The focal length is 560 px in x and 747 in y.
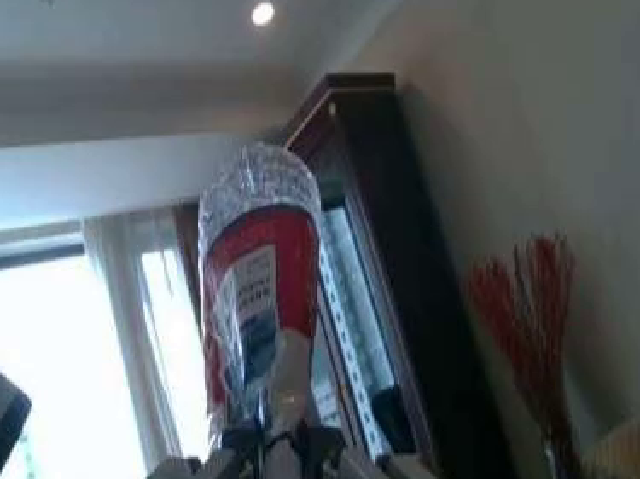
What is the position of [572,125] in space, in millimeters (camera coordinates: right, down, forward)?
(905, -308, 2156)

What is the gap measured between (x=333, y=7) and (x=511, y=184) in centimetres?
121.0

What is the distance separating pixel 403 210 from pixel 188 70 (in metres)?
1.287

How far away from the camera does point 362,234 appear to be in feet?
7.889

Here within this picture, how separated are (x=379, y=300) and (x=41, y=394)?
7.504ft

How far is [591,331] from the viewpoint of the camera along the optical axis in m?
2.165

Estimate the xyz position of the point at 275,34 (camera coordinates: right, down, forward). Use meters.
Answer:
(-0.245, -0.821, 2.989)

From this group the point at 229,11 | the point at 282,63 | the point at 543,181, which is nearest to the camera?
the point at 543,181

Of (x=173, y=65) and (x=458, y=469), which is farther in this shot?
(x=173, y=65)

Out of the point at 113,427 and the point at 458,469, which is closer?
the point at 458,469

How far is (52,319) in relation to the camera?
351.0cm

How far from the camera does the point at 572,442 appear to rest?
2.142m

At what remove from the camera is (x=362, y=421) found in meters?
2.576

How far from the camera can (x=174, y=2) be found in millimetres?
2474

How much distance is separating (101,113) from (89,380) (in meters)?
1.540

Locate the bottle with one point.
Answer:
[263, 292]

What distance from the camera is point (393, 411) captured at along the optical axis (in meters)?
2.444

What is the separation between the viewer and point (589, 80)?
6.869ft
